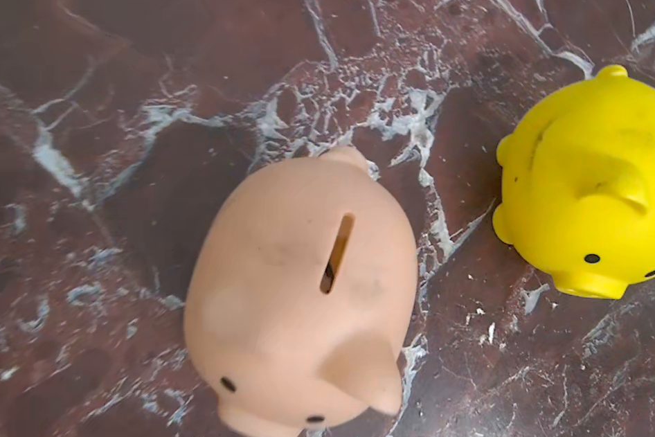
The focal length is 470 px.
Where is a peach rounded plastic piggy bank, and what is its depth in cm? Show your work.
Location: (304, 279)
Opposite edges: (184, 325), (417, 272)
Apparent span = sqrt((417 - 184)**2 + (325 - 272)**2) = 239 px
Physical span ~ 9.9 cm
Depth = focal length * physical span / apparent span = 470 * 9.9 / 239 = 19.5 cm
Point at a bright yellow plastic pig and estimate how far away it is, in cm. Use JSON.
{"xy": [605, 210], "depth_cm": 23.1}
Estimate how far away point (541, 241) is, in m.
0.261
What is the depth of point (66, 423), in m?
0.236
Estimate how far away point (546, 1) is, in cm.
36.7
